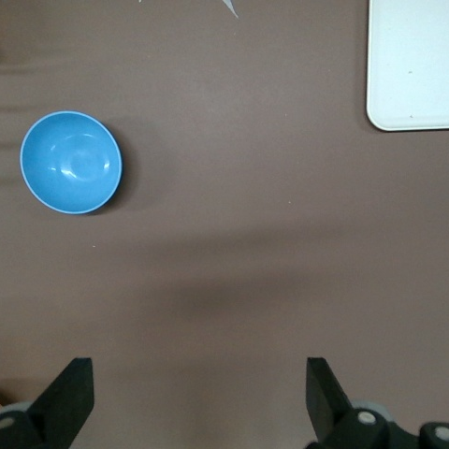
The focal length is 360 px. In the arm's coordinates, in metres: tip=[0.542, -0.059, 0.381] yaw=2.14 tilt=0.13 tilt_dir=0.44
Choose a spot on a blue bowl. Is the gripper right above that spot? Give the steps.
Blue bowl: at (72, 166)
Where the gripper would land: (220, 215)
Error right in the image ~ -0.210 m
Error up in the image ~ 0.078 m
Image right, in the arm's axes = (cos(yaw), sin(yaw)) = (cos(2.14), sin(2.14)) = (-0.539, 0.842)
Image up, in the arm's axes = (-sin(yaw), cos(yaw)) = (-0.842, -0.539)
Move = error right * image right + error up * image up = -0.210 * (-0.539, 0.842) + 0.078 * (-0.842, -0.539) = (0.048, -0.219) m
Target = tip + move = (0.542, -0.059) + (0.048, -0.219) = (0.590, -0.278) m
Distance to move = sqrt(0.048**2 + (-0.219)**2) = 0.224 m
Lined up (within 0.02 m)? 0.224 >= 0.02, so no
